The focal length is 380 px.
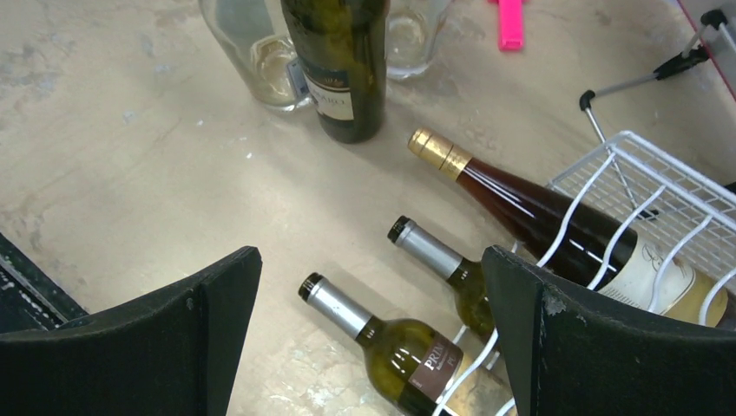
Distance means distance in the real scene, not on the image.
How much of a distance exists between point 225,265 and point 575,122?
16.93 inches

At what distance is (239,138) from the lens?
16.63 inches

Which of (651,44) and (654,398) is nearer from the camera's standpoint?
(654,398)

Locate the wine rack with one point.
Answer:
[668,173]

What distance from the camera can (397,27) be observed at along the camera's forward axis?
1.479 feet

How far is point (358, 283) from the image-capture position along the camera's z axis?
38.8 cm

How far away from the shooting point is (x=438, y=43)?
448 millimetres

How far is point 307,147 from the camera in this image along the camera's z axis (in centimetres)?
42.0

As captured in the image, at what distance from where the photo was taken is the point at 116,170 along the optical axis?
415 millimetres

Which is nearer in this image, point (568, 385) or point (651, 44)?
point (568, 385)

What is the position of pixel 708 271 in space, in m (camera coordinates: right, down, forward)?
(0.334, 0.057, 0.373)

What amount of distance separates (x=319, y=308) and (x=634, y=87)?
435 mm

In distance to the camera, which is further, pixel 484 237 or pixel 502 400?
pixel 484 237

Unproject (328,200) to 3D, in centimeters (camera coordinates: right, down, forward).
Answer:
(-5.0, -1.5, 40.7)

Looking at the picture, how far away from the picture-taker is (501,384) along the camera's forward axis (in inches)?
11.95

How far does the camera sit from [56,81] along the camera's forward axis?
437 mm

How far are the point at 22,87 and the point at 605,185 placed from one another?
675mm

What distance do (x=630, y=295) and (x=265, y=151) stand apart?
37.8 cm
